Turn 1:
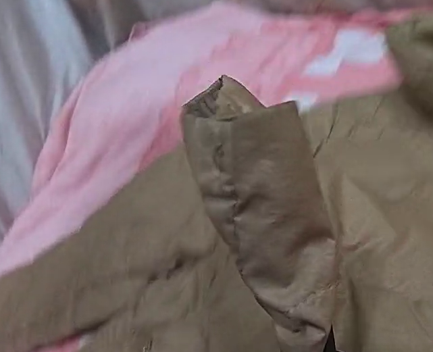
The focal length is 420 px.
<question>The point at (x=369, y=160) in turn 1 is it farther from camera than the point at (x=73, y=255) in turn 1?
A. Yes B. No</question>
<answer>B</answer>
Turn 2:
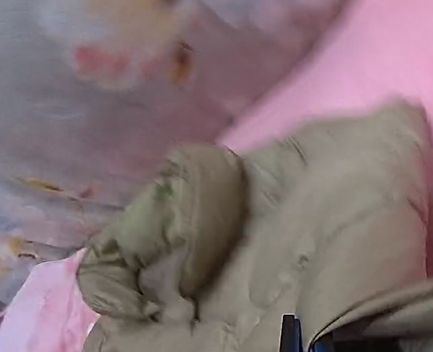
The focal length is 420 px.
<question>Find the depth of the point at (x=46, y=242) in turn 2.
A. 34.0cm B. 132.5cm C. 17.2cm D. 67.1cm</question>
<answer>D</answer>
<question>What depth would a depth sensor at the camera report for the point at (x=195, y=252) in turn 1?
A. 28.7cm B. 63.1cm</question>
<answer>A</answer>
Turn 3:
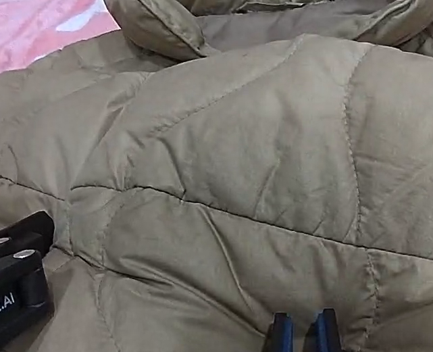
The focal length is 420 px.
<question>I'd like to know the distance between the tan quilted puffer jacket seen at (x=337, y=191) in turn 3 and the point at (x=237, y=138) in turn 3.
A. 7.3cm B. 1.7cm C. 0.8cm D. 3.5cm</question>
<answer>D</answer>
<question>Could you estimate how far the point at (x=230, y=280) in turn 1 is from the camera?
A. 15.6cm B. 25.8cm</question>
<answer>B</answer>
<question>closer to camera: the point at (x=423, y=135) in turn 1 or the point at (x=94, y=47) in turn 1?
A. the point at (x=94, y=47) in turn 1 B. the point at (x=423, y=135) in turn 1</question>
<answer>B</answer>
